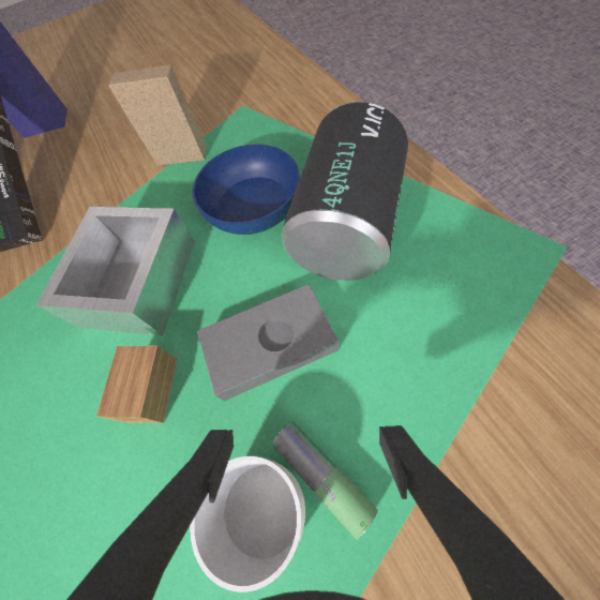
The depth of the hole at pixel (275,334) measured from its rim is 0.006 meters.
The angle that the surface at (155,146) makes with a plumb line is 0°.
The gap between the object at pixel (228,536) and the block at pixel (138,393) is 0.059 meters.
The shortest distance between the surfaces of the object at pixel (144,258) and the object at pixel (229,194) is 0.016 meters.
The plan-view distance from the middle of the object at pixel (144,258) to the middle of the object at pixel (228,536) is 0.195 meters.
